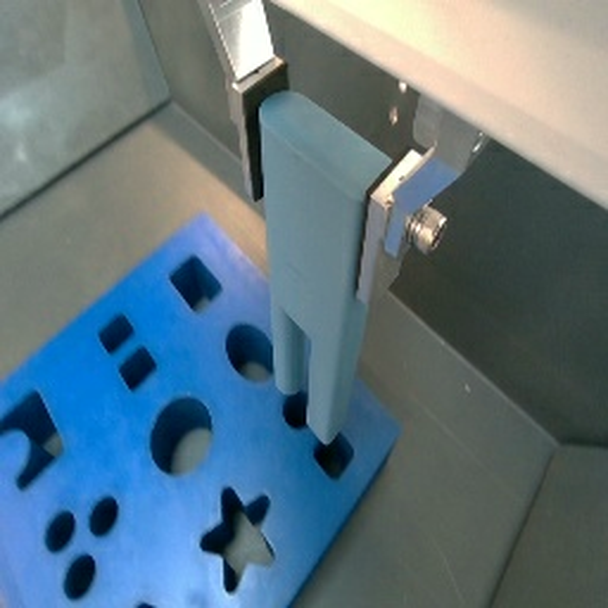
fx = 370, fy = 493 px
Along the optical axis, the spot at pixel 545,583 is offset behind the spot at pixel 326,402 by 4.9 centimeters.
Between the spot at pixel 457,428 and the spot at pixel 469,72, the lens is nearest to the spot at pixel 469,72.
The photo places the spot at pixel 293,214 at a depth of 13.7 centimeters.
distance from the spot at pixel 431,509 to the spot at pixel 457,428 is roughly 5.8 centimeters
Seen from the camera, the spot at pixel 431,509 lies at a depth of 28.2 centimeters.
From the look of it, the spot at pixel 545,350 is 28.6 centimeters from the camera.
